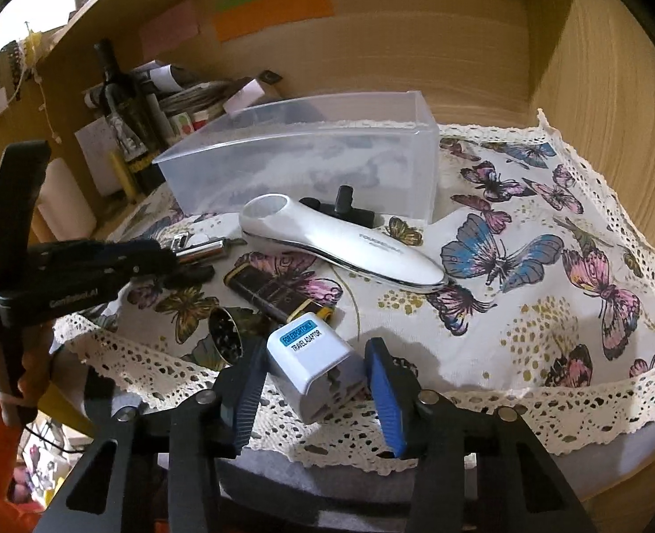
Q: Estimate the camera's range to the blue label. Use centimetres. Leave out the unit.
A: 10.4
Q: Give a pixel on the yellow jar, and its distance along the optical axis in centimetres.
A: Not in this picture
